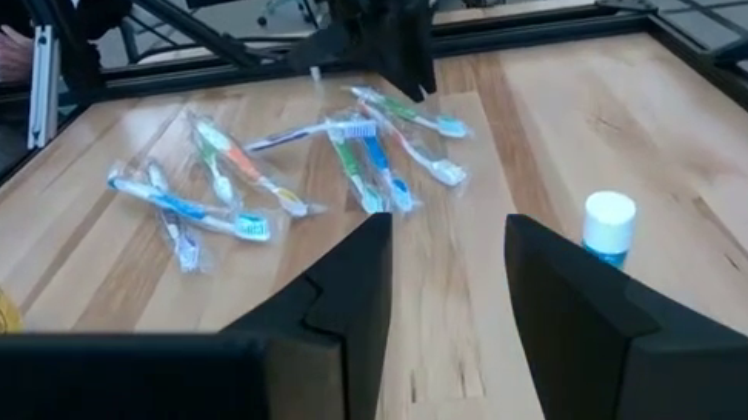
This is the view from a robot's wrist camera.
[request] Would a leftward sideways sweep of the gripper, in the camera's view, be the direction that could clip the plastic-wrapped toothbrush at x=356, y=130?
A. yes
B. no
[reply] A.
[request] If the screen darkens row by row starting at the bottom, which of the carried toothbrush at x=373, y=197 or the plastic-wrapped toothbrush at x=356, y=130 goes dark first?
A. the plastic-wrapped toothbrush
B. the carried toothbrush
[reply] B.
